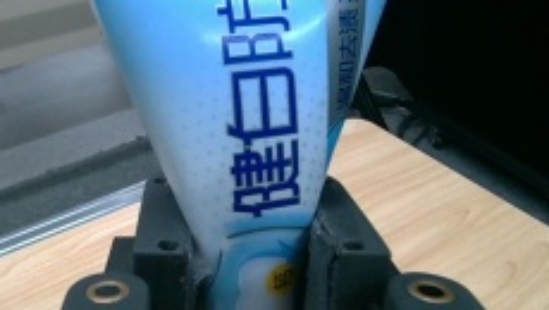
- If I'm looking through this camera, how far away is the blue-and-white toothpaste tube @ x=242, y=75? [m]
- ~0.08 m.
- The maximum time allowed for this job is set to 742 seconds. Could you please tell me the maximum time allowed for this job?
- The maximum time allowed for this job is 742 seconds.
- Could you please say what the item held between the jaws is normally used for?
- Brushing and cleaning teeth.
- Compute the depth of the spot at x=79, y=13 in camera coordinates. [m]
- ~1.43 m.
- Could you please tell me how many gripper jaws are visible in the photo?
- There are two gripper jaws visible.
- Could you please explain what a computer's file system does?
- A file system organizes how data is stored, named and retrieved on a storage device.
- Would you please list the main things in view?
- In view are a blue and white tube with Chinese characters, two dark gripper jaws, and a light wood-look surface.
